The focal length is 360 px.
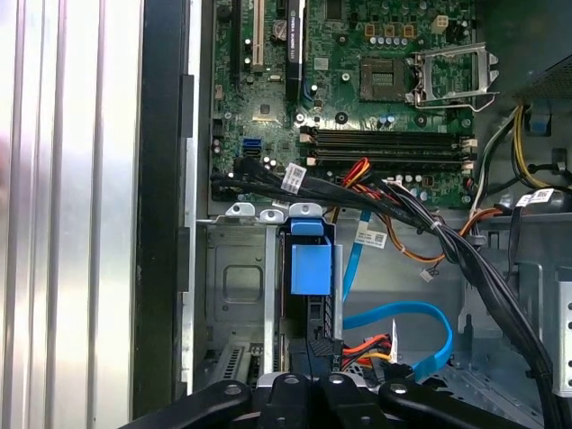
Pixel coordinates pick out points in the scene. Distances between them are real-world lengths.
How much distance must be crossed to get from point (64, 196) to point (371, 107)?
0.307 meters

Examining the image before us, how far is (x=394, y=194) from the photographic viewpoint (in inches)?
11.07

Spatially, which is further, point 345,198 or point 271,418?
point 345,198

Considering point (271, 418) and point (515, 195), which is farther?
point (515, 195)

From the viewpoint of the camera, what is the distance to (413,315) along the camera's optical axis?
0.347 meters

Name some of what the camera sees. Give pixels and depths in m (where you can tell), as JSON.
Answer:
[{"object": "flat blue cable", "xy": [405, 307]}, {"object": "plug", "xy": [320, 344], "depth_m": 0.182}, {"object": "disk", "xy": [311, 269], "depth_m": 0.189}]

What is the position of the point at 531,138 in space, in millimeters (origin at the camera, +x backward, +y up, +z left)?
(-349, 75, -240)

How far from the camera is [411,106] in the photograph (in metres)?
0.338

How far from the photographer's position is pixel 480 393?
0.881ft

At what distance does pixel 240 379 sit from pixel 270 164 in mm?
178

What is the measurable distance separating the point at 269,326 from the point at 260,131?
199 mm

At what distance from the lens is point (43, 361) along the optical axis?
0.338 m

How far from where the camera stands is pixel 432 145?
32.8 cm

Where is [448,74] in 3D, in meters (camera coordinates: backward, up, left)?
(-0.339, 0.133, -0.154)

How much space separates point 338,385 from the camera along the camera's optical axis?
107 millimetres

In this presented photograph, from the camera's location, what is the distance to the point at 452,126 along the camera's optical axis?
33.8 cm

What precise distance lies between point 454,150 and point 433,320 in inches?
6.44

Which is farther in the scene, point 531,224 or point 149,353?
point 531,224
